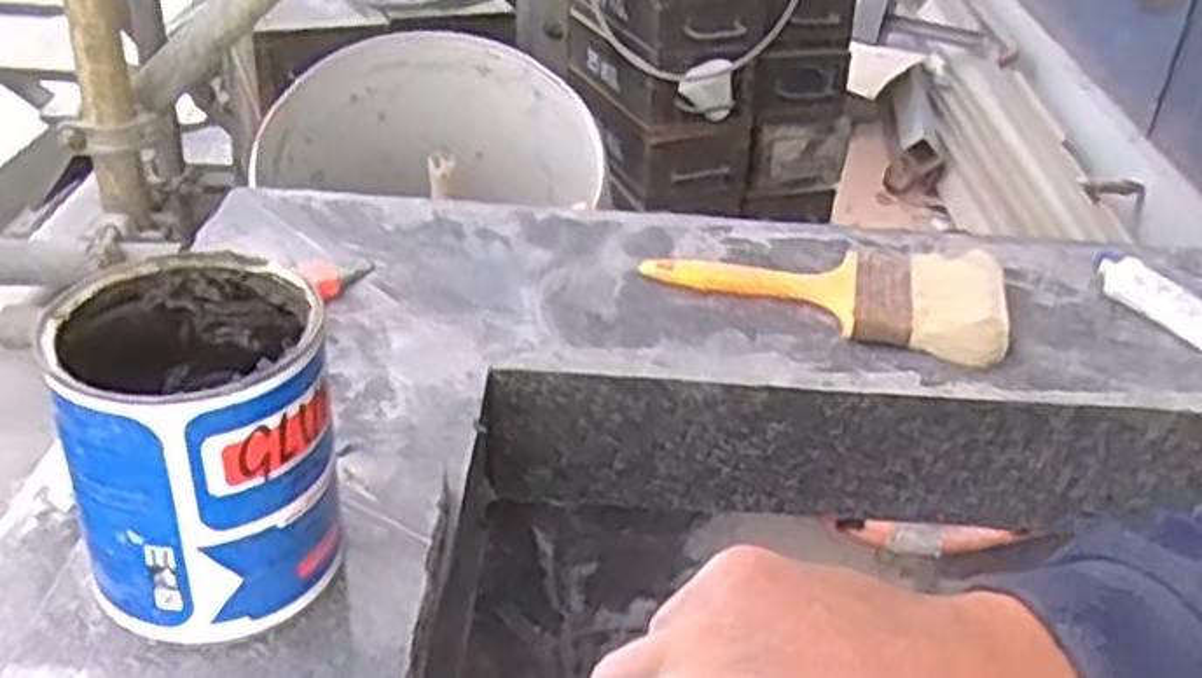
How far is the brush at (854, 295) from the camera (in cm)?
73.5
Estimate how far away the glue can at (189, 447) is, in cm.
45.3
